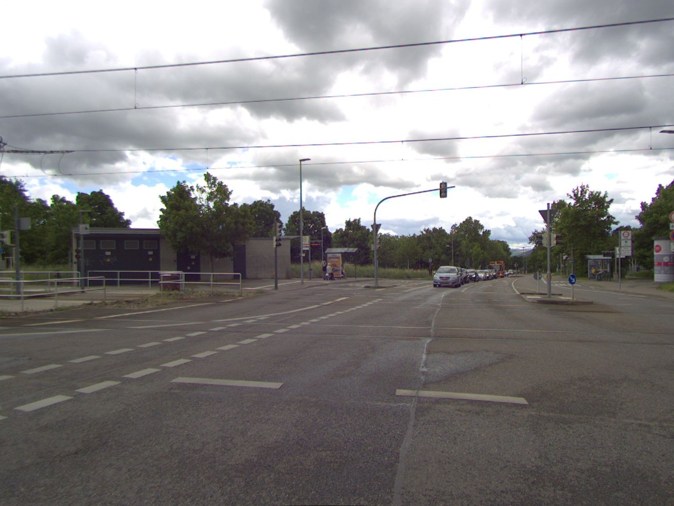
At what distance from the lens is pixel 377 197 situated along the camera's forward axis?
27119 millimetres

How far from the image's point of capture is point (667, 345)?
7952mm

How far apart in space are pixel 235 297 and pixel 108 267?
1070cm

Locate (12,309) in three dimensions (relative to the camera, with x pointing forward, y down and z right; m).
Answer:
(12.72, 1.69, -10.11)

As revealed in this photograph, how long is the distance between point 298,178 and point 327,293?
1091 cm

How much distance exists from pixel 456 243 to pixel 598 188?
2667 cm

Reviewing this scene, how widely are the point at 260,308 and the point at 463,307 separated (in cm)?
691

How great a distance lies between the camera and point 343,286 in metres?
23.0

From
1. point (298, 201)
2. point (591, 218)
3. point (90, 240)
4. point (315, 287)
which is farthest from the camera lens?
point (298, 201)

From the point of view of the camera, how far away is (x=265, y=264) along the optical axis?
1389 inches

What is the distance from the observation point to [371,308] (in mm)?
13937

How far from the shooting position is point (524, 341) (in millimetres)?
8195

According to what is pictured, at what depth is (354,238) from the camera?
64.8 meters

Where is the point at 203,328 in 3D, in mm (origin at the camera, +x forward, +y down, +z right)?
(9615, 1692, -3121)

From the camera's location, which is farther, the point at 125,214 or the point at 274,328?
the point at 125,214

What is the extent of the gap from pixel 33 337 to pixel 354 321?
7076 millimetres

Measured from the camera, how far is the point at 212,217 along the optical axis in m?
29.9

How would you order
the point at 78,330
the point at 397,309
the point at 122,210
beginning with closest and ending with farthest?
the point at 78,330
the point at 397,309
the point at 122,210

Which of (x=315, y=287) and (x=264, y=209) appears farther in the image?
(x=264, y=209)

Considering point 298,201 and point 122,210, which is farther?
point 298,201

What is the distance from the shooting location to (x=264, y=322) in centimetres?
1073

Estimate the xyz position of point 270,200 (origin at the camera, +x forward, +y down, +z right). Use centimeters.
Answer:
(5525, -677, -896)

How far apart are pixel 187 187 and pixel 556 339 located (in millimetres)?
25784
